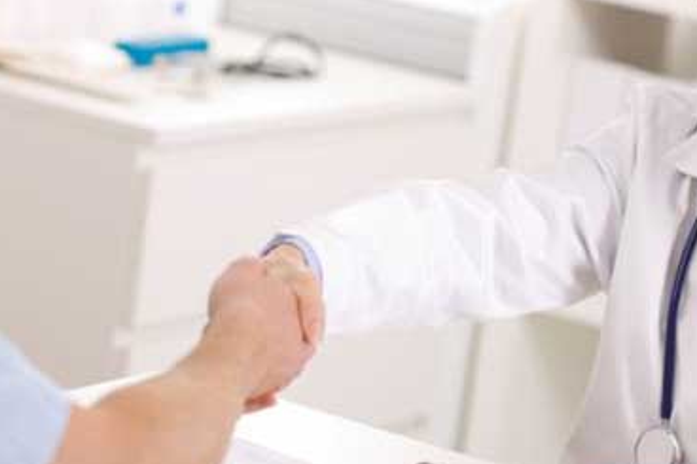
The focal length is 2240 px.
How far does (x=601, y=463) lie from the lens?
7.25ft

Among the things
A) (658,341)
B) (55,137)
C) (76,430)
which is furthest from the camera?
(55,137)

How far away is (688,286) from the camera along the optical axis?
85.8 inches

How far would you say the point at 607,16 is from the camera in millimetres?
3555

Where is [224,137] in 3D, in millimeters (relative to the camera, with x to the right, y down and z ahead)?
(-174, -132, 3134)

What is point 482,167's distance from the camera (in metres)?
3.66

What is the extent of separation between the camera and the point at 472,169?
3664 mm

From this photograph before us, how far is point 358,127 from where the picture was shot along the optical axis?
3447 mm

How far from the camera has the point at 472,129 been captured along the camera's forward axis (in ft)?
12.0

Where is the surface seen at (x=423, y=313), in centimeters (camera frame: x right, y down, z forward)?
(7, 8, 221)

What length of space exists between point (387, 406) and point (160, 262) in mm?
739

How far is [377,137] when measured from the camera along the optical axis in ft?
11.5

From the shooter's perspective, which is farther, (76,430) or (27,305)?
(27,305)

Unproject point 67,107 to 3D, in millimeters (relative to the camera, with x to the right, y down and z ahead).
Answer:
(-384, -171, 3053)

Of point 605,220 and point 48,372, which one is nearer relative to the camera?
point 605,220

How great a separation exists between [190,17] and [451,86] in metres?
0.46

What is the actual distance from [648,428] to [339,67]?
1.63 m

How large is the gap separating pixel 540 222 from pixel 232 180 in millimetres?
1002

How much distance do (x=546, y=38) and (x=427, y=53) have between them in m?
0.33

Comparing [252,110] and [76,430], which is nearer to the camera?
[76,430]

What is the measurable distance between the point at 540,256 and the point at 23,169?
109 cm

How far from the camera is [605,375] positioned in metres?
2.20

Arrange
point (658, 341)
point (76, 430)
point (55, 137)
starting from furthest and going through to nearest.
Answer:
point (55, 137) → point (658, 341) → point (76, 430)
